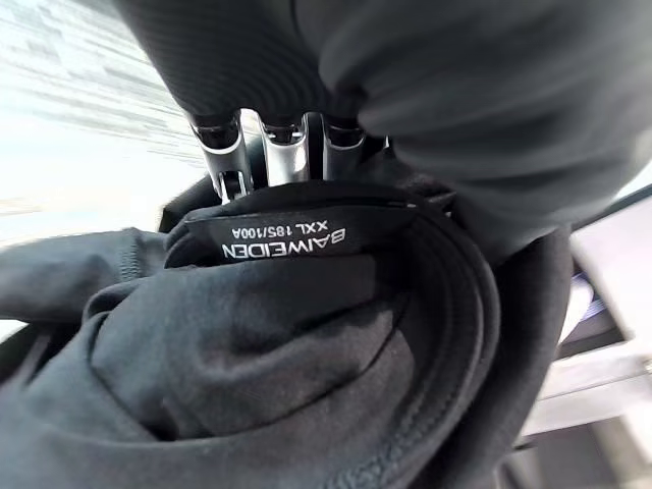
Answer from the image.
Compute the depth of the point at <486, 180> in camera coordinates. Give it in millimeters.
68 mm
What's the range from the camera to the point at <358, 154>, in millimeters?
107 mm
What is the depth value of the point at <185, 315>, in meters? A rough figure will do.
0.08 m
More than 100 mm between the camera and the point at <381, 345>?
No
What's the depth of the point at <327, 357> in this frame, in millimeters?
73 mm
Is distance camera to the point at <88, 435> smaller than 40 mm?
No
